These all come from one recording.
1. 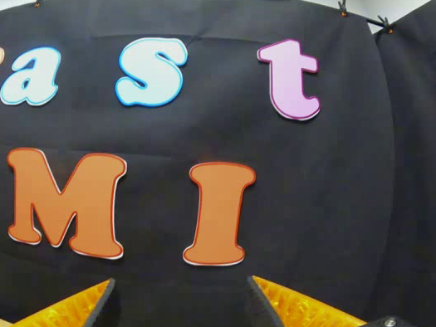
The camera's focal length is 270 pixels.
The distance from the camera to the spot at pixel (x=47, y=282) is fifty-nine centimetres.
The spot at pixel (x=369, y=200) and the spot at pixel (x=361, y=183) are seven centimetres apart.
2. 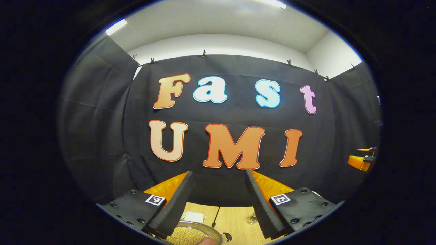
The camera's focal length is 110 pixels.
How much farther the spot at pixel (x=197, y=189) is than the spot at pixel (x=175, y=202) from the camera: fifty-seven centimetres.
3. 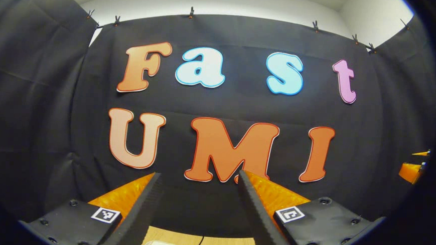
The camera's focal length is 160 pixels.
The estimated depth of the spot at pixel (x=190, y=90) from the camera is seventy-one centimetres.
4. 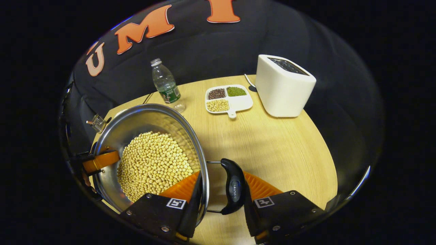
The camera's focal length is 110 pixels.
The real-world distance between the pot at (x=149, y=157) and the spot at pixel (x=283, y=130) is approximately thirty-four centimetres.
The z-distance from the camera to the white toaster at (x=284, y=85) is twenty centimetres.
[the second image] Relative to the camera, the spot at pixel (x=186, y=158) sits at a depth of sixty-eight centimetres.
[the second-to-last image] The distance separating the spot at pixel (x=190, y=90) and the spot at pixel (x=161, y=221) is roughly seventy-eight centimetres.
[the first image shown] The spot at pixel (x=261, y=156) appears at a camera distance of seventy-one centimetres.
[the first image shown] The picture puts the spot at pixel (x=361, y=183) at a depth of seventy-three centimetres.
